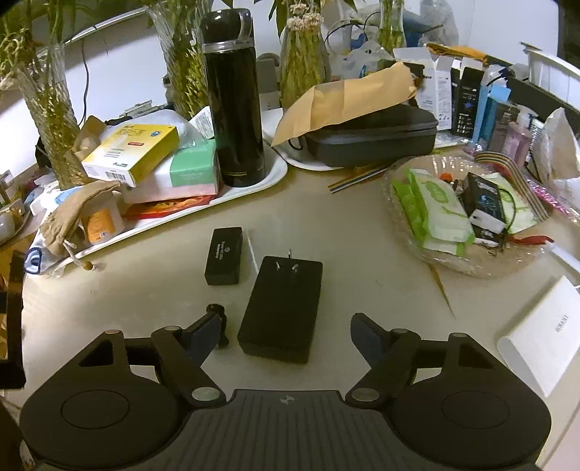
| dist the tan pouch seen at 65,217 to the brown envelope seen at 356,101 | 38.8 cm |
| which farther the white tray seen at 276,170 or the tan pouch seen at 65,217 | the white tray |
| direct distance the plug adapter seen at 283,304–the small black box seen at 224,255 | 8.9 cm |
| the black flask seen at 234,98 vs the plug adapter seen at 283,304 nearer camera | the plug adapter |
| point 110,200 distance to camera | 28.0 cm |
